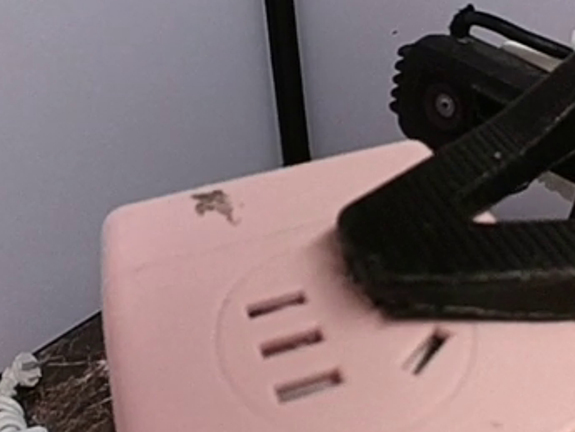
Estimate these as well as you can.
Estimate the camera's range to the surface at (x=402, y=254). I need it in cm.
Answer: 6.8 cm.
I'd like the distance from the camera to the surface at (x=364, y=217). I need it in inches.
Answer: 2.9 in.
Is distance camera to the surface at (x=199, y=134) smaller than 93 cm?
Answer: Yes.
